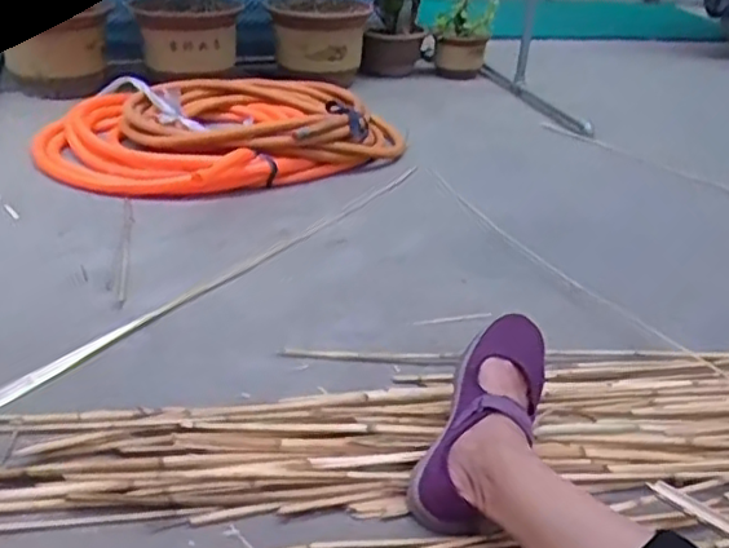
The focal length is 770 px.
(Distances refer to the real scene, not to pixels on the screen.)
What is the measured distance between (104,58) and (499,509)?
68.91 inches

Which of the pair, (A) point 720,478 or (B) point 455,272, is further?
(B) point 455,272

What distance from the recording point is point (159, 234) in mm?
1332

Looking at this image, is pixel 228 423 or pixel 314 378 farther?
pixel 314 378

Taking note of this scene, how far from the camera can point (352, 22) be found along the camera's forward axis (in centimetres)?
220.0

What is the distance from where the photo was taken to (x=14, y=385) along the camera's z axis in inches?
37.02

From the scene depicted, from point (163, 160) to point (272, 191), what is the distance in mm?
246

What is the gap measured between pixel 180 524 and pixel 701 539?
516mm

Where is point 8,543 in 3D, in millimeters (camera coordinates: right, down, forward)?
(-337, 255, 732)

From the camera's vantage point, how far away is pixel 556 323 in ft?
3.980

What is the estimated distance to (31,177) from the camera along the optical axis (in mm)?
1510

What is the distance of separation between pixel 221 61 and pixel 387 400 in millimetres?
1471

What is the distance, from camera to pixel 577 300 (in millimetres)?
1169

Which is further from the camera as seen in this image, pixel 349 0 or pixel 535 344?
pixel 349 0

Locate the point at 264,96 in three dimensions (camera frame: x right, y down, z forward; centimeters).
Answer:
(-24.8, -44.0, 191.3)

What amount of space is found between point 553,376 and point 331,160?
80.3cm

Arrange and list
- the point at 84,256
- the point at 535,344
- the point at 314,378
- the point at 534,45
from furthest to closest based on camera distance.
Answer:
the point at 534,45, the point at 84,256, the point at 314,378, the point at 535,344

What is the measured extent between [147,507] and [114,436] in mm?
115

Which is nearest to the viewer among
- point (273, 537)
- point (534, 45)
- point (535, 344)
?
point (273, 537)

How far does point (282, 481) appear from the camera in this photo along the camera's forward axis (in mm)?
808

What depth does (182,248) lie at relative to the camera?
130.2 cm

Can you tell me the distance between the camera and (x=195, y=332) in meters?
1.069

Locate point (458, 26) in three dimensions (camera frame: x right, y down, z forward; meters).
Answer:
(0.283, -0.748, 2.336)
